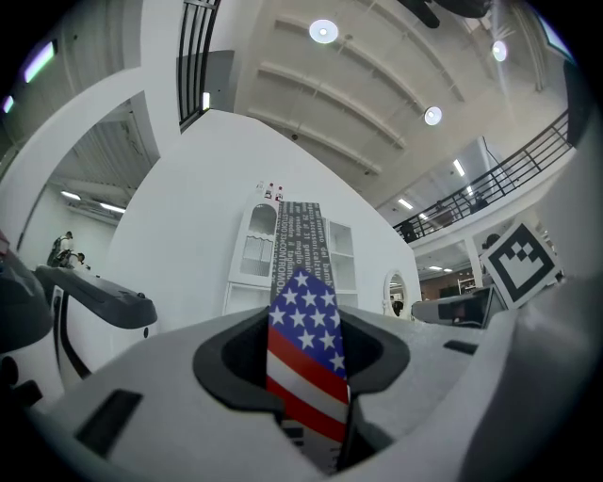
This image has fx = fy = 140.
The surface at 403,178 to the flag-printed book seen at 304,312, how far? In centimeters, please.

685.1

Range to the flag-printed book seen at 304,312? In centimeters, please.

9.0

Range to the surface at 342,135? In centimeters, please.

434.5

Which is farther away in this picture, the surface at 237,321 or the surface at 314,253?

surface at 314,253

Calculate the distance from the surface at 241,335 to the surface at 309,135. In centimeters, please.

549.2

